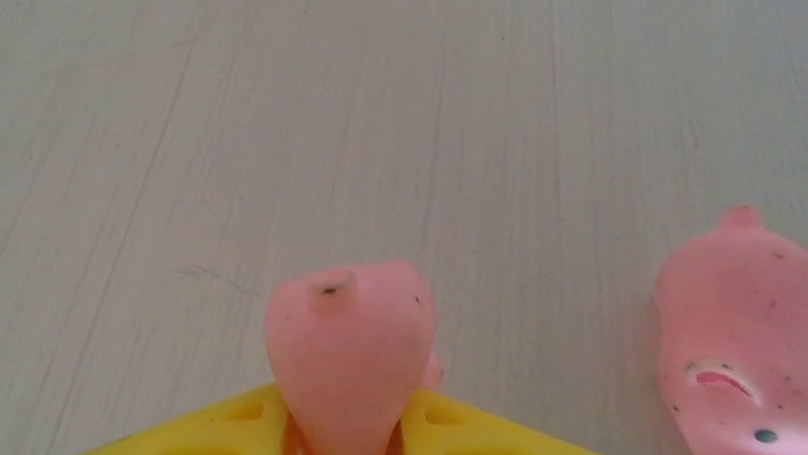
**Question:** Tell me the sideways distance I'd have to cover to line up with the pink toy at (x=731, y=290). Use inches.
**Answer:** right: 2.8 inches

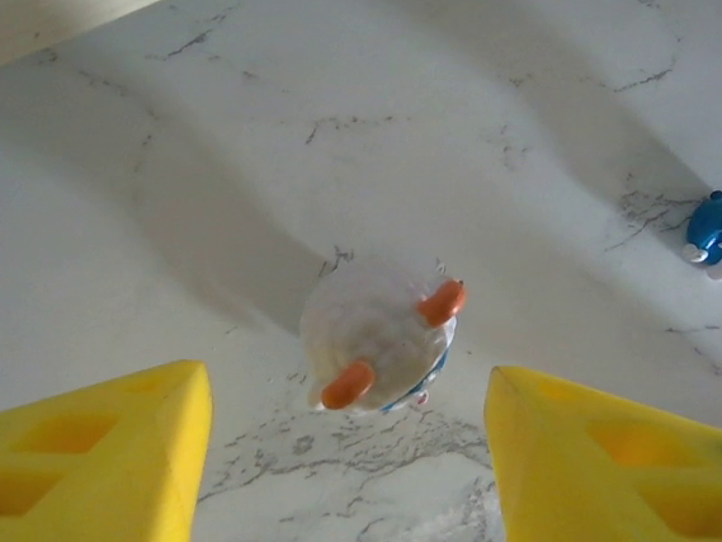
**Question:** Tell me the sideways distance I'd have to cover to line up with the blue toy at (x=721, y=224). Use inches.
**Answer:** right: 3.8 inches

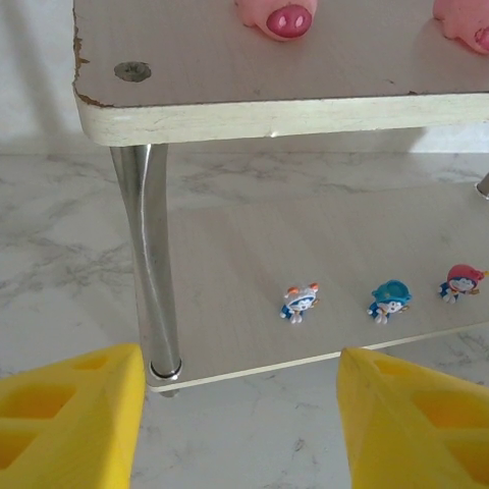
**Question:** Tell me the sideways distance I'd have to cover to line up with the silver shelf leg at (x=140, y=165). Use inches.
**Answer:** left: 1.6 inches

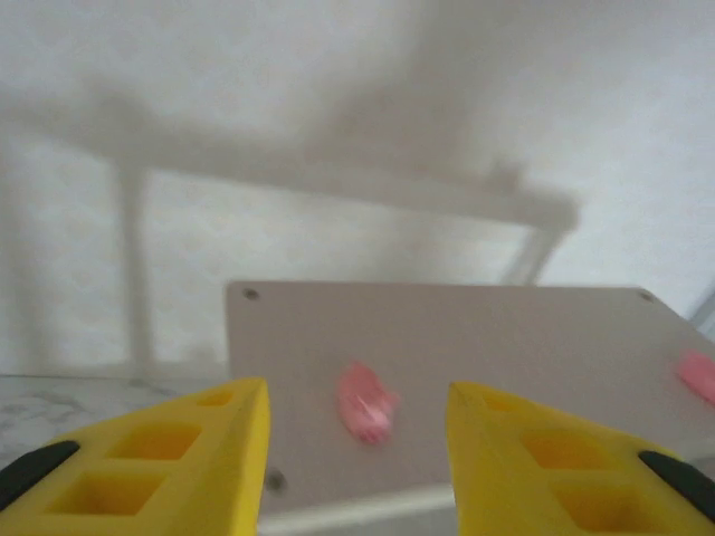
**Question:** Tell me the sideways distance I'd have to cover to line up with the pink toy at (x=365, y=407). Use inches.
**Answer:** right: 0.1 inches

